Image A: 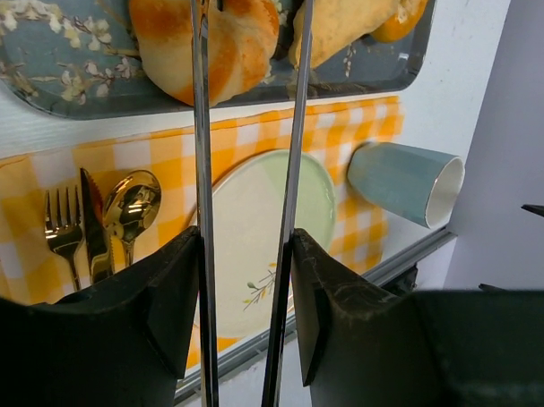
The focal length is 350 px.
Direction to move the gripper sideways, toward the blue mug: right.
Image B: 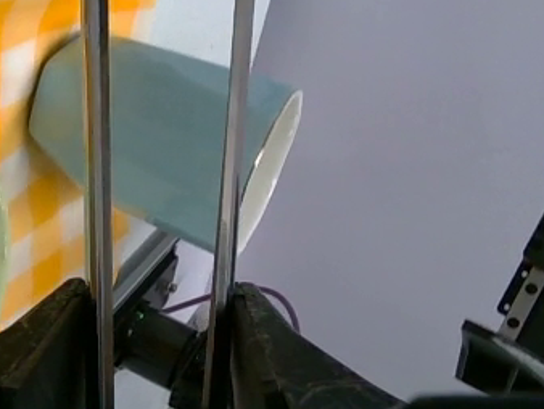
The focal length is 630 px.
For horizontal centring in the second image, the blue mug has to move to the right.
